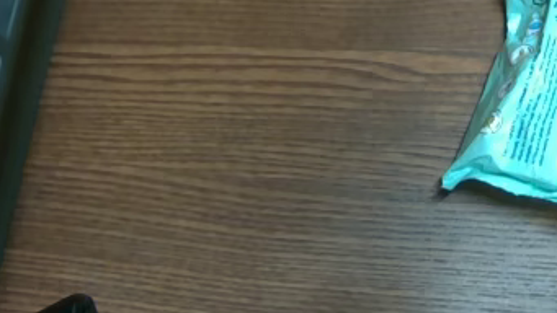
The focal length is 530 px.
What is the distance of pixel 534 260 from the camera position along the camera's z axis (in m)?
0.216

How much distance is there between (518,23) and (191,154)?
0.562ft

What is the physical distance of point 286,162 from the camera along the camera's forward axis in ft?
0.848

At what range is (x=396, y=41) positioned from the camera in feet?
0.873

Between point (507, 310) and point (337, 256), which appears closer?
point (507, 310)

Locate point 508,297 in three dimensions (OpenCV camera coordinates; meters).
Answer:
(0.098, 0.061, 0.214)

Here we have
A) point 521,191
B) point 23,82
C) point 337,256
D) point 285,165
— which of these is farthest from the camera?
point 23,82

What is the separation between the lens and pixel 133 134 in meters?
0.283

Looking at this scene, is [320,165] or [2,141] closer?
[320,165]

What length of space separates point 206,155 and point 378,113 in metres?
0.086

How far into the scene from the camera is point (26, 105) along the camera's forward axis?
29.3cm

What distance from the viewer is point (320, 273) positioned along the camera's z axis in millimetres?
238

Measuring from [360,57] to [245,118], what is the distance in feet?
0.214

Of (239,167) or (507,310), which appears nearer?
(507,310)

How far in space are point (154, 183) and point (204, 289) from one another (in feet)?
0.192

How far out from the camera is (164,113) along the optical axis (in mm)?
283

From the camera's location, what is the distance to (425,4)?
0.884 ft

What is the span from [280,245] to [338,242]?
2.7 cm

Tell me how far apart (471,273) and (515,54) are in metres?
0.100

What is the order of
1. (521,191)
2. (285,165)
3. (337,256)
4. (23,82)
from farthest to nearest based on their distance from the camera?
(23,82)
(285,165)
(337,256)
(521,191)

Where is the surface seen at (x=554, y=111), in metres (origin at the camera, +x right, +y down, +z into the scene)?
(0.115, -0.019, 0.206)

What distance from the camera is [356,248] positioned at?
23.7 centimetres

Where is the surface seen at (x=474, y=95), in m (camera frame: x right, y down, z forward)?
(0.095, -0.030, 0.247)
